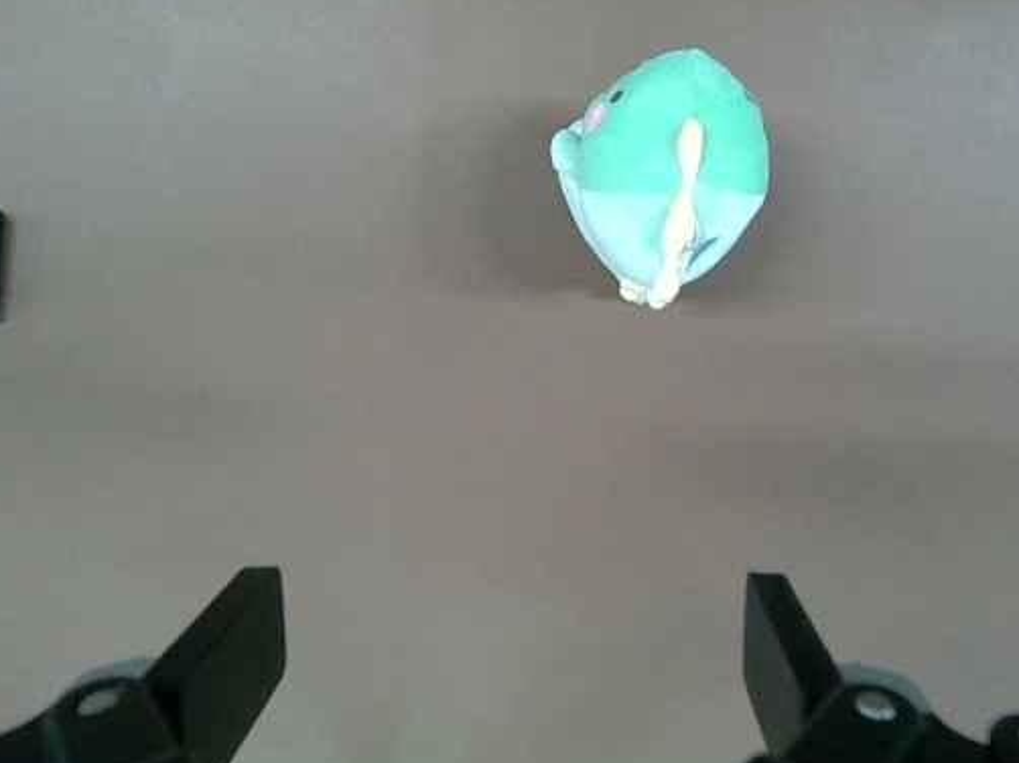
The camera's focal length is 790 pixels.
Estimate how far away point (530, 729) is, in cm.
65.0
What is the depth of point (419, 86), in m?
0.554
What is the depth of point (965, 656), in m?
0.638
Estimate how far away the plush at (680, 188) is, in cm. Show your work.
Physical size ≈ 10.6 cm
Edges: (601, 92), (729, 247)
Size in the image = √((729 − 601)² + (247 − 92)²) = 201 px
Depth = focal length × physical size ÷ size in the image = 790 × 10.6 ÷ 201 = 41.7 cm
